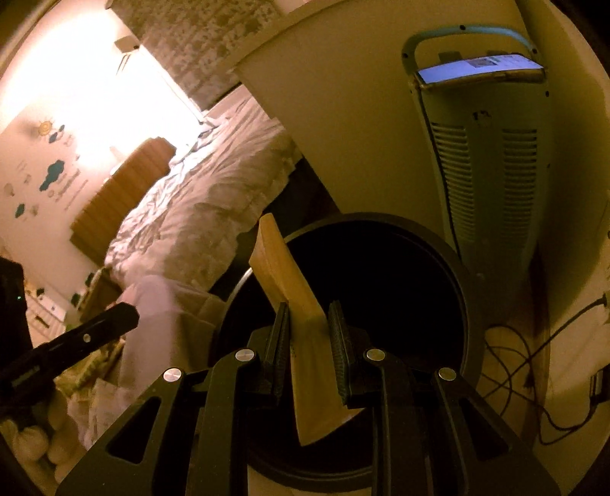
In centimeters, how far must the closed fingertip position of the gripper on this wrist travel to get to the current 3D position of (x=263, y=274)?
3.8

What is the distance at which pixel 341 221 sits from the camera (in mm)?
261

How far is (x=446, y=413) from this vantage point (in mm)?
50

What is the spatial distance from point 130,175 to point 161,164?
414 millimetres

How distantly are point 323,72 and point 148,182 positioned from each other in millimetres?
2587

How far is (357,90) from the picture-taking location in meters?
0.351

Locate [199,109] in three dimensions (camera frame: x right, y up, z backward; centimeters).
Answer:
(-104.1, 142.2, -181.3)

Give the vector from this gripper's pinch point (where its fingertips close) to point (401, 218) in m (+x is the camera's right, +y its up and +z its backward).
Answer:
(0.094, 0.073, -0.091)

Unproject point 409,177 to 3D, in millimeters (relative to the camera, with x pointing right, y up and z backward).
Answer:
(231, 173, -472)

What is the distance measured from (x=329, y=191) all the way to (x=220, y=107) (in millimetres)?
1838

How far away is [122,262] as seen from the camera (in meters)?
1.281

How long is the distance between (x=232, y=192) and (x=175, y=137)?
2.393 meters

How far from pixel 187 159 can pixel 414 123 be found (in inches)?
90.04

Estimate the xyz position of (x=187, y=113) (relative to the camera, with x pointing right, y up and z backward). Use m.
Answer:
(-1.221, 1.459, -1.890)

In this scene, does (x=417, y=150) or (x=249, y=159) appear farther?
(x=249, y=159)

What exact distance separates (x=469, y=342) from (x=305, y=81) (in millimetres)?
473

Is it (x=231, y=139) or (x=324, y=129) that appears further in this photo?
(x=231, y=139)

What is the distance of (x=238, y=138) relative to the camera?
1.184m

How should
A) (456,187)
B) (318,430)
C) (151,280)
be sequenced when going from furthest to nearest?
1. (151,280)
2. (456,187)
3. (318,430)

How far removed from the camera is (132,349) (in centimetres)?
21.2

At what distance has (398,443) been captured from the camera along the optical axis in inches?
1.66

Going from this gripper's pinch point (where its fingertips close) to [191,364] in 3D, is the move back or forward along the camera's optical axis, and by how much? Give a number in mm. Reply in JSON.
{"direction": "forward", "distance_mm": 66}

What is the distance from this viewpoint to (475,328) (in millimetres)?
125

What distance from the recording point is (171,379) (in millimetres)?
61

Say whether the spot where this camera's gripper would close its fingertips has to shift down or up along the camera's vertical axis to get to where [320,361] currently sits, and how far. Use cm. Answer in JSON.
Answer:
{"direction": "down", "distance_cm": 2.1}

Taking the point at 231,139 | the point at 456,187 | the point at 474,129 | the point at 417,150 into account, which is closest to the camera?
the point at 474,129
